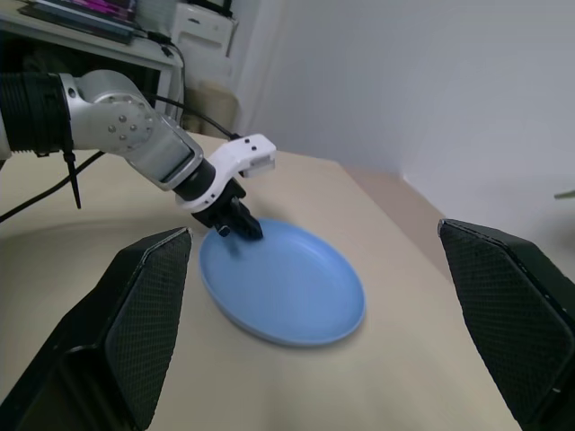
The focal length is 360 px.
**From the camera's point of view, is the spot at pixel 289,219 or the spot at pixel 570,298 farther away? Answer in JSON.**
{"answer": "spot at pixel 289,219"}

**I'm trying to figure out if the spot at pixel 46,118 or the spot at pixel 349,273 is closer to the camera. Which? Answer in JSON.**
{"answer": "spot at pixel 46,118"}

**Checking: how far is the spot at pixel 497,243 from my camera right now (cm)? Answer in JSON.**
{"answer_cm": 7.6}

**From where the camera sits, does the spot at pixel 91,39 lie nearer than the spot at pixel 307,286? Answer in JSON.**
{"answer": false}

